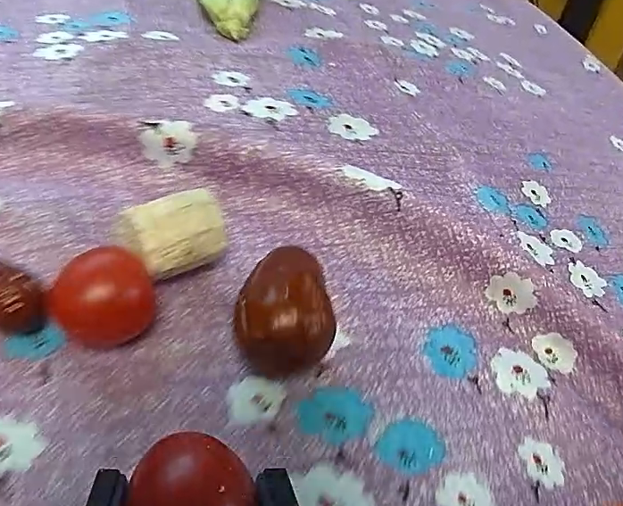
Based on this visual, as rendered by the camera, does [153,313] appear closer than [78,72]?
Yes

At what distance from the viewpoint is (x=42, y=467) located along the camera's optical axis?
12.6 cm

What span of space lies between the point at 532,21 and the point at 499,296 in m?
0.542

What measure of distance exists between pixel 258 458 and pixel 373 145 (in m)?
0.178

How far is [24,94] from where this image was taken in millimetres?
246

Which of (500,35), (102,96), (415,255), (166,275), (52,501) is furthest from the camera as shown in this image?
(500,35)

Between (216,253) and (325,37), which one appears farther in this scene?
(325,37)

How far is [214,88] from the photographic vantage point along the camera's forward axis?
0.926ft

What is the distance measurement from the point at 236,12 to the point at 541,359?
0.269m

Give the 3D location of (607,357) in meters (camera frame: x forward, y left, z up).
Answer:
(0.198, -0.122, -0.036)

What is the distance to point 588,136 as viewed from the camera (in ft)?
1.289

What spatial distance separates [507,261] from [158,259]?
0.431 feet

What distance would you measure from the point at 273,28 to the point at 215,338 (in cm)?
26.7

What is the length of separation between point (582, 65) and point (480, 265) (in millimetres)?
466

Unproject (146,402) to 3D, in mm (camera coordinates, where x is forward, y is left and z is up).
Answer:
(149, 47, -43)

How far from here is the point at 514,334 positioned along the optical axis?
0.688ft

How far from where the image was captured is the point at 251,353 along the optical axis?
0.158m

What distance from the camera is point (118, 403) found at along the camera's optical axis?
147mm

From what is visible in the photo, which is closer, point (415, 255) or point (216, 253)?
point (216, 253)

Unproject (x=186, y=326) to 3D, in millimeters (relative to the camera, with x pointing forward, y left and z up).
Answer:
(171, 40, -23)

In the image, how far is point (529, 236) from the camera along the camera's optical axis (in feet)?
0.871

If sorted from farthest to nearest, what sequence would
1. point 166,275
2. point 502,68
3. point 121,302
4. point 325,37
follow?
point 502,68 → point 325,37 → point 166,275 → point 121,302

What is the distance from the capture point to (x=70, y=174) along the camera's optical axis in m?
0.203
